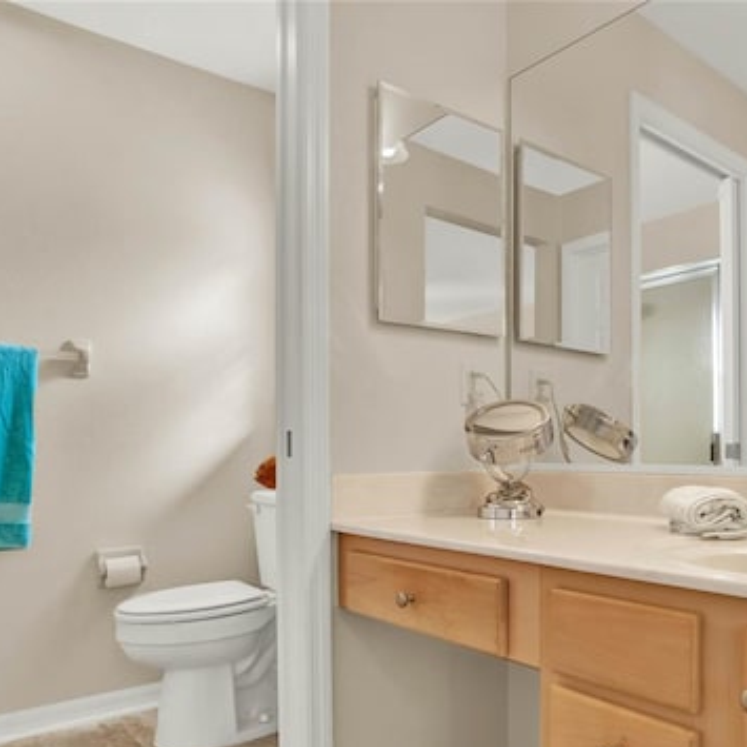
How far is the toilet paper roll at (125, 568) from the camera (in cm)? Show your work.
Edges: (99, 568), (146, 568)
Actual size ≈ 16.8 cm
Size in the image = 146 - 99 = 47 px
Focal length ≈ 700 px
Depth = focal length × actual size / size in the image = 700 × 16.8 / 47 = 250.2 cm
